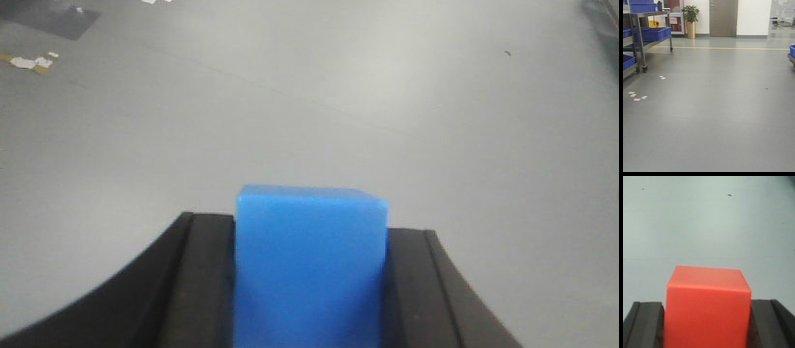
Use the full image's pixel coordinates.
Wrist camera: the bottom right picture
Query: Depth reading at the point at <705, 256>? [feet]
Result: 4.9ft
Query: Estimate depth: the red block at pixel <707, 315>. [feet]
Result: 0.4ft
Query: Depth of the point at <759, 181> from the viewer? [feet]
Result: 7.5ft
